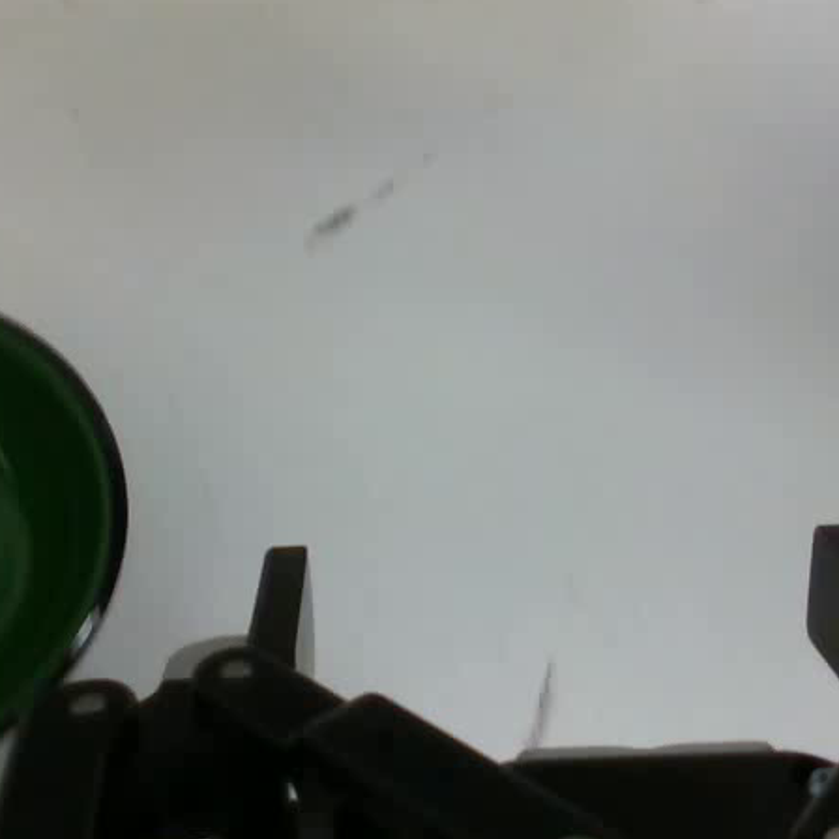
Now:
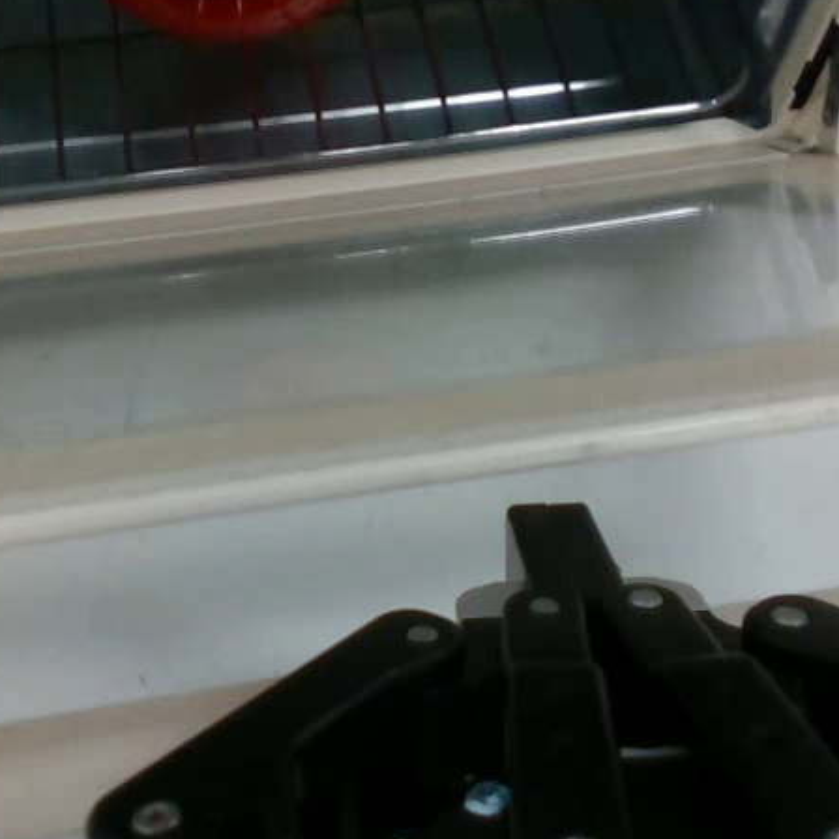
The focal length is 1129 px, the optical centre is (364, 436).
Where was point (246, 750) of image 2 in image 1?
on the gripper
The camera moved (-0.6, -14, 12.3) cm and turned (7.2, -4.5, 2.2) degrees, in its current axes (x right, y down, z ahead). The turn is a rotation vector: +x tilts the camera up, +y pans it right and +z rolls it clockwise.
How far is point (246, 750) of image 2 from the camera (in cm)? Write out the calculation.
Match in image 1: it moves with the camera, so can't triangulate
Depth by eye ≈ 12.0 cm
